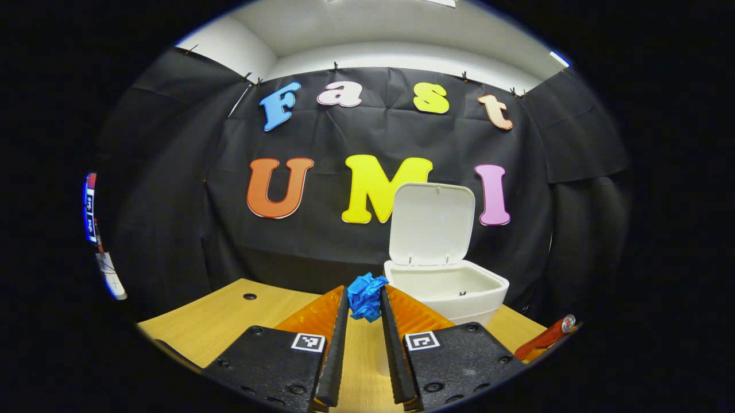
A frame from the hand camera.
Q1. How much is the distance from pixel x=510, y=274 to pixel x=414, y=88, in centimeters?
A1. Somewhere around 104.4 cm.

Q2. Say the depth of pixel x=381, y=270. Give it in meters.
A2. 0.593 m.

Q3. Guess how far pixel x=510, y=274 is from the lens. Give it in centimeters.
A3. About 57.5 cm from the camera.

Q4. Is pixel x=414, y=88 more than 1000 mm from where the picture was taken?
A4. No

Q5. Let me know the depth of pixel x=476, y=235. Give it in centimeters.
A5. About 60.3 cm from the camera.

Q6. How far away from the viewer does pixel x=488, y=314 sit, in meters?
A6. Roughly 0.179 m from the viewpoint.

